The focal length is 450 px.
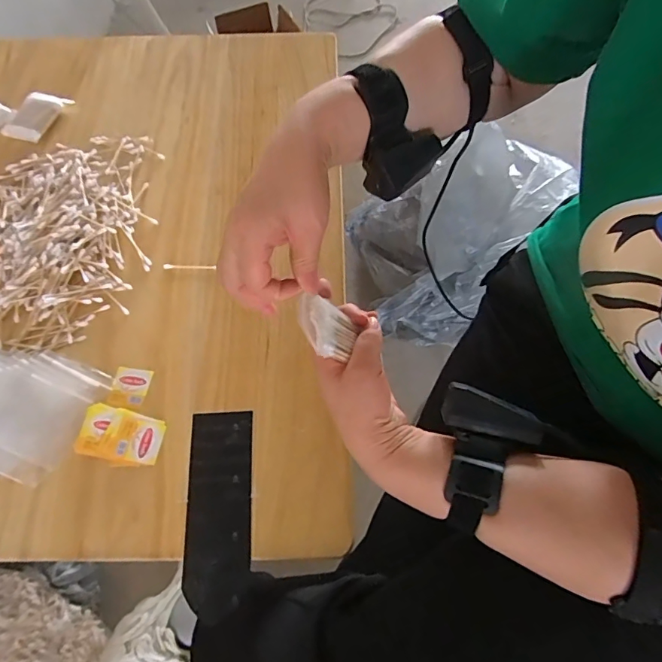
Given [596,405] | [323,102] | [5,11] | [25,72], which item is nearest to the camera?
[323,102]

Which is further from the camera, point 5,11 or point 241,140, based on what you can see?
point 5,11

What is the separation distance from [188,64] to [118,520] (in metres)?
0.66

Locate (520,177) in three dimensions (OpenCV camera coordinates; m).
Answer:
(0.445, -0.360, 1.057)

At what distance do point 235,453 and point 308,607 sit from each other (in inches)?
5.98

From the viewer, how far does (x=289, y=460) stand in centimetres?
44.2

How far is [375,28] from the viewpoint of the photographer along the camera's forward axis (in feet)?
5.03

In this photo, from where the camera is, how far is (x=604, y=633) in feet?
1.07

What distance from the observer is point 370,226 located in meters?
1.09

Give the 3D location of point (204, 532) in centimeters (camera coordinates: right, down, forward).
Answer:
(-11.7, 18.7, 41.7)

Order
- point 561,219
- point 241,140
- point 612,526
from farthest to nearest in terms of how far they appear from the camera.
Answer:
point 241,140 > point 561,219 > point 612,526

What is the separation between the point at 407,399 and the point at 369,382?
68.6 cm

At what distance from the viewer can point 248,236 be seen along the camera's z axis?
0.31 metres

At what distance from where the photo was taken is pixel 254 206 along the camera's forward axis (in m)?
0.31

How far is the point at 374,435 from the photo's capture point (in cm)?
33.7

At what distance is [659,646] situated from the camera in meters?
0.32

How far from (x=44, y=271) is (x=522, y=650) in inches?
23.11

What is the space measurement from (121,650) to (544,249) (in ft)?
2.38

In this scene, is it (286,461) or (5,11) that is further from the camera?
(5,11)

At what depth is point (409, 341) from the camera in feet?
3.40

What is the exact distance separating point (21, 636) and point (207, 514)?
1.862ft

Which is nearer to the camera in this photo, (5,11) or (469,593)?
(469,593)

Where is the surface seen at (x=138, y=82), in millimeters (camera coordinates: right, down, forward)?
(-292, -378, 684)
